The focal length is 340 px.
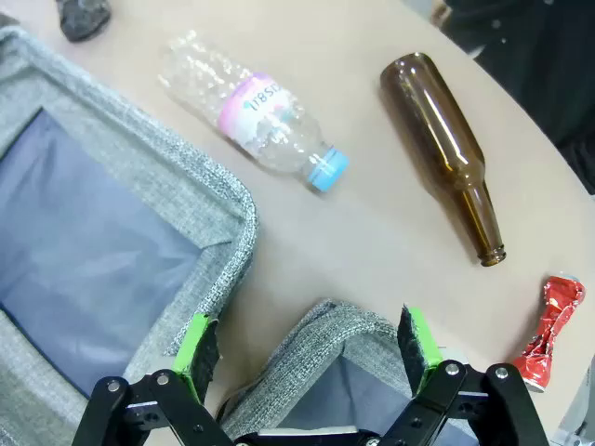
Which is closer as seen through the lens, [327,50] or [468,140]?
[468,140]

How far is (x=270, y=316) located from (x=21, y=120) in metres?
0.290

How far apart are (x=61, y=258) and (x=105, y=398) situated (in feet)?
0.664

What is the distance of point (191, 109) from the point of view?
26.5 centimetres

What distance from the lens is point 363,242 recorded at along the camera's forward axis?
0.271 meters

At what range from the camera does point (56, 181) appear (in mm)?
232

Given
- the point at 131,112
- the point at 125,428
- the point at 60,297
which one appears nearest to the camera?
the point at 125,428

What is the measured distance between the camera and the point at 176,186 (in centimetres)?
23.8

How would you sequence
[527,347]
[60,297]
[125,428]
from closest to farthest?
[125,428], [60,297], [527,347]

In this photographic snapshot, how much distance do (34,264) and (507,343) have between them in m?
0.445

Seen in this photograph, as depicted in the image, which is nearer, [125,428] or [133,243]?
[125,428]

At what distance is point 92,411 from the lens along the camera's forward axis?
0.072 m

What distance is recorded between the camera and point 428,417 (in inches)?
2.95

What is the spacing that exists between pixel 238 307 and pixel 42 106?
10.16 inches

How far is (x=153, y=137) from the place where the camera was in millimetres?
175

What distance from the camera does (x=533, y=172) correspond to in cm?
31.3

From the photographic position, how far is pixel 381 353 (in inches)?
9.49

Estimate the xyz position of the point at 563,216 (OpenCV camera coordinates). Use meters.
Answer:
(0.318, -0.017, 0.314)

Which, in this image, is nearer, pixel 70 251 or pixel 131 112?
pixel 131 112

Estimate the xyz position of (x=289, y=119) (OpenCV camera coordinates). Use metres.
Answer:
(-0.006, -0.076, 0.224)

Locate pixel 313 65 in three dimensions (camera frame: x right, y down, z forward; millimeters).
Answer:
(14, -152, 286)

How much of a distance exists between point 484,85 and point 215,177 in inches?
12.83

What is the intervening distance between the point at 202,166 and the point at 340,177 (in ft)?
0.450
